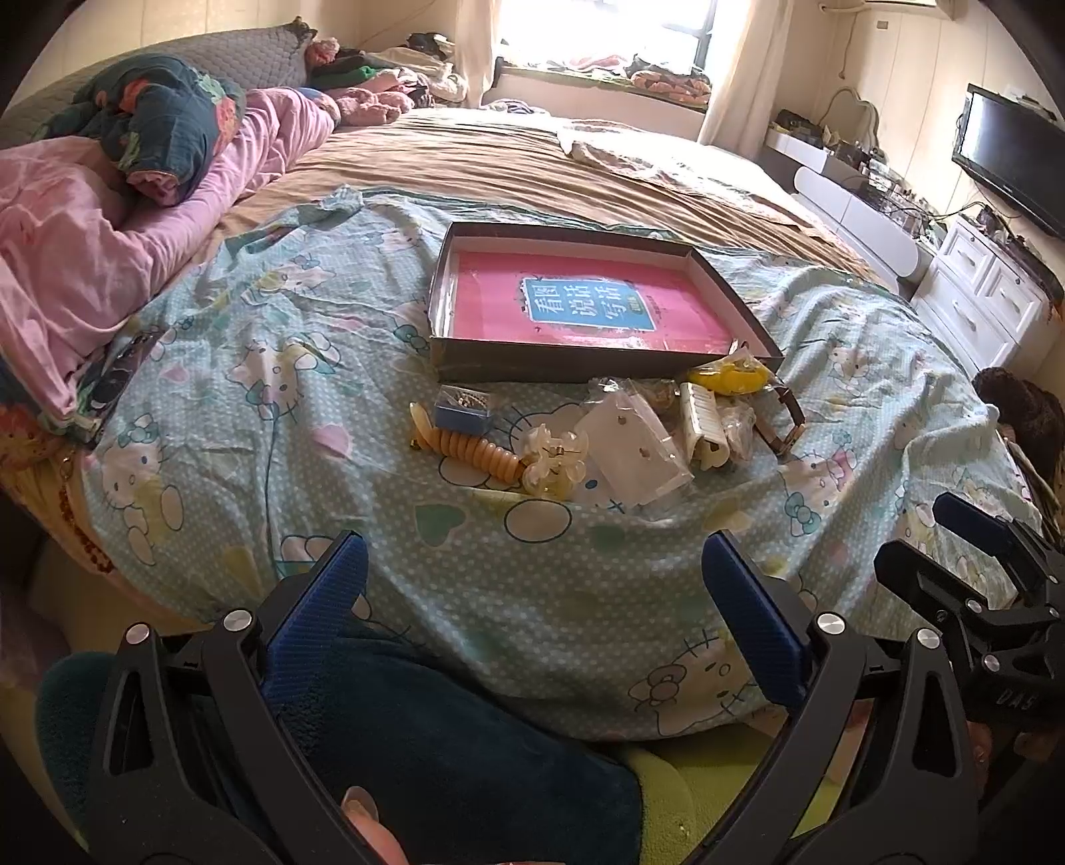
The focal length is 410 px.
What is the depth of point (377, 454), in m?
0.246
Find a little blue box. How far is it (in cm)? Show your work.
Pixel: (463, 410)
Edges: (434, 403), (490, 416)
Span in the image = sqrt((490 - 434)^2 + (416 - 403)^2) = 57 px
Physical span ≈ 3.5 cm
Distance = focal length * physical span / span in the image = 410 * 3.5 / 57 = 25.2 cm
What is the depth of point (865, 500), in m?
0.252
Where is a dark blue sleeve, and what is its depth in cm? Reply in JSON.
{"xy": [433, 746], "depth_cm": 13.8}
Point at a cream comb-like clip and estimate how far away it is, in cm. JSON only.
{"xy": [703, 423], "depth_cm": 24.9}
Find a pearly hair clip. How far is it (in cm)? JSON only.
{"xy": [553, 460], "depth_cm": 23.4}
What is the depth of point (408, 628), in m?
0.200
